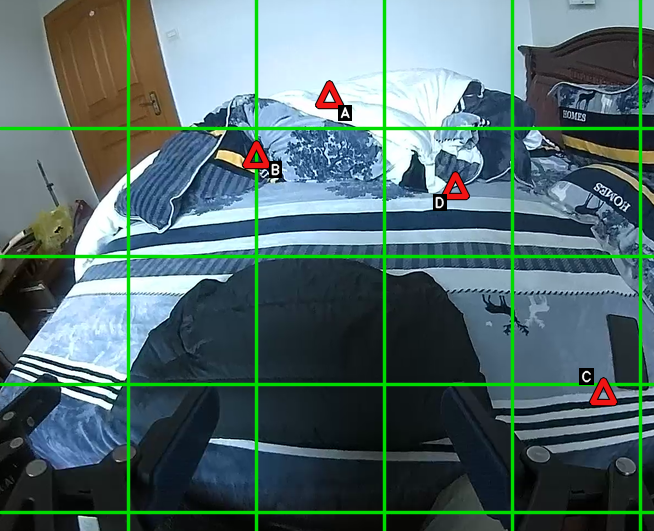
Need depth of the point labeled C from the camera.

38.0 cm

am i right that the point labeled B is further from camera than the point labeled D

yes

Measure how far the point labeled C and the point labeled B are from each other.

123.3 cm

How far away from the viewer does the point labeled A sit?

119.3 cm

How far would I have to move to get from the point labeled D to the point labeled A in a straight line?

60.4 cm

